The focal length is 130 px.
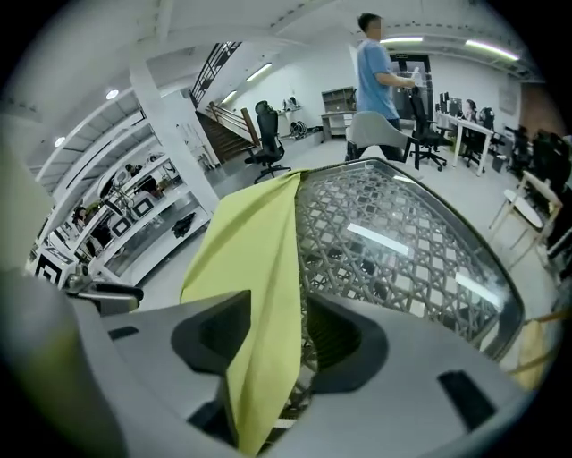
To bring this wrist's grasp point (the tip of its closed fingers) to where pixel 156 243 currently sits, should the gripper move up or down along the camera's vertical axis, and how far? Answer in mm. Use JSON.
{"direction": "down", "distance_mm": 157}

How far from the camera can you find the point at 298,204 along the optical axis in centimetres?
35.3

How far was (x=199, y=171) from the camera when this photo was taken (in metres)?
1.666

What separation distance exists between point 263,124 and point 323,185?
5.479ft

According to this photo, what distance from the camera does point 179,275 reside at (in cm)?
124.8

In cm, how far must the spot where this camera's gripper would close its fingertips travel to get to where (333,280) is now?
13.4

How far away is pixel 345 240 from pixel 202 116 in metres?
7.445

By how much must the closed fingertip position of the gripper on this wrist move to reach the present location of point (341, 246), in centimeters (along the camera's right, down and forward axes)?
(12.5, -2.1, 12.4)

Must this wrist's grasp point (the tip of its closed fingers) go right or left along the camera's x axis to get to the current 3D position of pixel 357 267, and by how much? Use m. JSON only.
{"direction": "right", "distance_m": 0.136}

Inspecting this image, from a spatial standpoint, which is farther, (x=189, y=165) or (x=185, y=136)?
(x=185, y=136)

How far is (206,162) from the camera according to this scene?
3.494 meters

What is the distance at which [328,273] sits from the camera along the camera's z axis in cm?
20.7

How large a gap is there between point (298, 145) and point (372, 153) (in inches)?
62.33

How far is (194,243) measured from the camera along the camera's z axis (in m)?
1.558

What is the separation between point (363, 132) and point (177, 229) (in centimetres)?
214.5

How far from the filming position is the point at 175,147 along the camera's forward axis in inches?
52.18

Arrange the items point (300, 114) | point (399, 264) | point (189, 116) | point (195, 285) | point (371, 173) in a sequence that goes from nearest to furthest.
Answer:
point (399, 264) < point (195, 285) < point (371, 173) < point (189, 116) < point (300, 114)

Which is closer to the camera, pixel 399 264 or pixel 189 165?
pixel 399 264

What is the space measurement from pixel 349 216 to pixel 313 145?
3559 mm

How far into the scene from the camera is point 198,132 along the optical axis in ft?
9.586

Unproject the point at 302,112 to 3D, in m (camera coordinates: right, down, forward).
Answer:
(0.740, -3.408, 3.182)

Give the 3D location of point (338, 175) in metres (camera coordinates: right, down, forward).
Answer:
(0.198, -0.173, 0.400)

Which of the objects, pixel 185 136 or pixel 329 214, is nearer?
pixel 329 214

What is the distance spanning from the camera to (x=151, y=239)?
1.607 m

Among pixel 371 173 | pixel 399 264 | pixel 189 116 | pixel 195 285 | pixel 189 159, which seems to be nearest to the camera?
pixel 399 264

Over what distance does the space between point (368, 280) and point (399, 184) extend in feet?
0.982

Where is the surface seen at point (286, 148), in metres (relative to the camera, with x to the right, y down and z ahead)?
(0.198, -1.716, 2.639)
